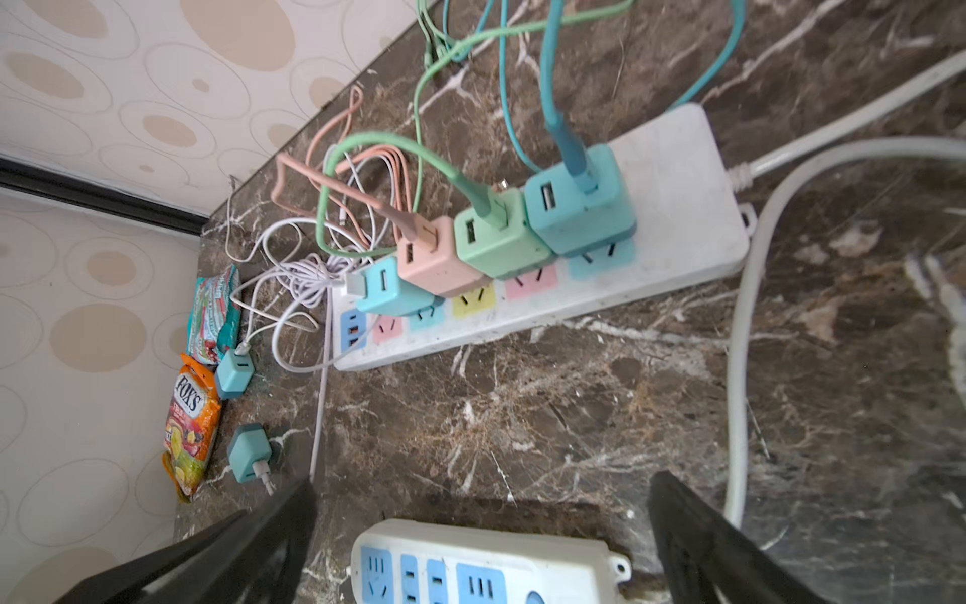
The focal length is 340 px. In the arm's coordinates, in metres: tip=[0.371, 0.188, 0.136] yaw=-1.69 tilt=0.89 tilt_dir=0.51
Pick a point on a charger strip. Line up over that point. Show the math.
Charger strip: pixel (669, 156)
Going straight down, the gripper lands at: (605, 432)
Offset right in the picture: about 0.049 m
Offset up in the picture: about 0.127 m
Picture right, in the arm's axes = (cos(yaw), sin(yaw)) = (cos(-1.69), sin(-1.69)) = (-0.119, -0.993)
Picture up, in the arm's axes = (-sin(yaw), cos(yaw)) = (0.993, -0.119)
Move = offset right * picture right + offset up * picture up = 0.049 * (-0.119, -0.993) + 0.127 * (0.993, -0.119) = (0.120, -0.064) m
Target = tip + move = (0.371, 0.188) + (0.120, -0.064) = (0.491, 0.124) m
Distance to move = sqrt(0.120^2 + (-0.064)^2) = 0.136 m
Already lined up (within 0.02 m)? 0.136 >= 0.02, so no
